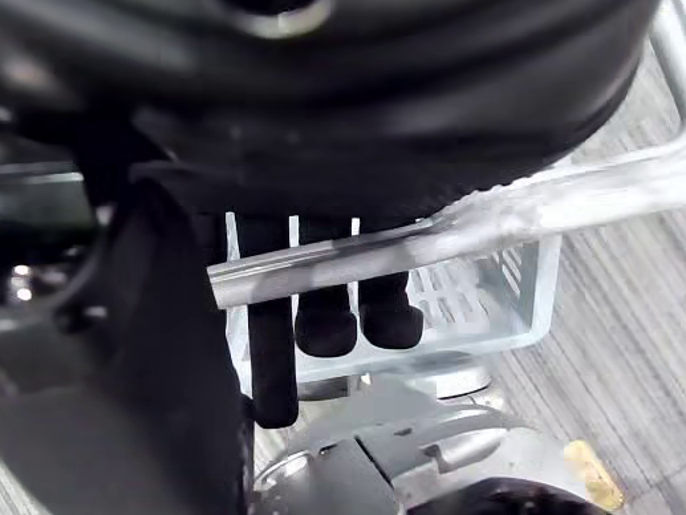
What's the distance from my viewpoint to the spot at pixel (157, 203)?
2.1 inches
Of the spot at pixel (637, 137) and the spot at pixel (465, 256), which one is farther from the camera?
the spot at pixel (637, 137)
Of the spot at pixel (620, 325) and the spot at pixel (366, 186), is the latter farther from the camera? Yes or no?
no
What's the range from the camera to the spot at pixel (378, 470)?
4.5 inches
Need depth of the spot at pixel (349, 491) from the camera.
4.3 inches
